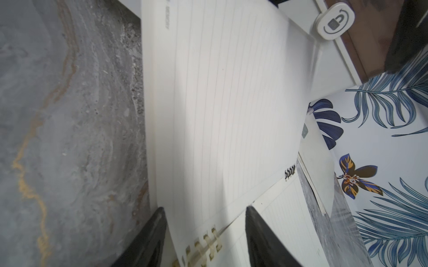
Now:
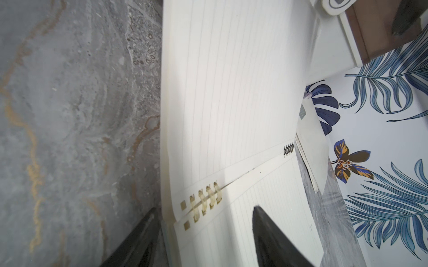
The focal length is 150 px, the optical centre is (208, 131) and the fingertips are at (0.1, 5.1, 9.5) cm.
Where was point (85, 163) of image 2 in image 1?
[92, 225]
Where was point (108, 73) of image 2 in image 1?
[114, 128]
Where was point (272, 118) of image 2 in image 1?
[274, 147]
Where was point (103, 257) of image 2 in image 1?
out of view
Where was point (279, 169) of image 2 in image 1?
[282, 195]
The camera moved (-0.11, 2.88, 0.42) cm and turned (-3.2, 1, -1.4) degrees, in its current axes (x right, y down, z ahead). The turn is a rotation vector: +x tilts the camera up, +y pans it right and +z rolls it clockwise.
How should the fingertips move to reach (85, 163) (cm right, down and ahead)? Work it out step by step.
Same point in image 1: (92, 225)
Lens distortion: small
With the camera's turn undone = (92, 225) rotated by (3.2, -1, 1.4) degrees = (89, 212)
Disparity in y = 212 − 163 = 49 px
Pixels from centre = 212 − 131 = 81 px
Depth = (focal length × move down − pixels from centre × move ahead) ÷ disparity = (150 × 2.88 − 81 × 0.42) ÷ 49 = (432 − 34.02) ÷ 49 = 397.98 ÷ 49 = 8.1 cm
Right of the camera = (x − centre x) × depth ÷ focal length = (85 − 208) × 8.1 ÷ 150 = -6.6 cm
Down from the camera = (y − centre y) × depth ÷ focal length = (163 − 131) × 8.1 ÷ 150 = 1.7 cm
Offset = (right, down, depth) − fingertips = (-6.6, 1.7, 8.1) − (0.1, 5.1, 9.5) = (-6.7, -3.4, -1.4) cm
Is that point where the fingertips would close? no
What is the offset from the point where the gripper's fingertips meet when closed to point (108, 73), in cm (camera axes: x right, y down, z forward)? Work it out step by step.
Same point in image 1: (114, 128)
Lens distortion: small, but non-square pixels can throw off triangulation
Depth by eye ≈ 10.9 cm
Right of the camera ≈ -7.2 cm
Down from the camera ≈ -3.9 cm
Offset = (right, down, depth) − fingertips = (-7.2, -3.9, 10.9) − (0.1, 5.1, 9.5) = (-7.3, -9.0, 1.4) cm
Is that point where the fingertips would close? no
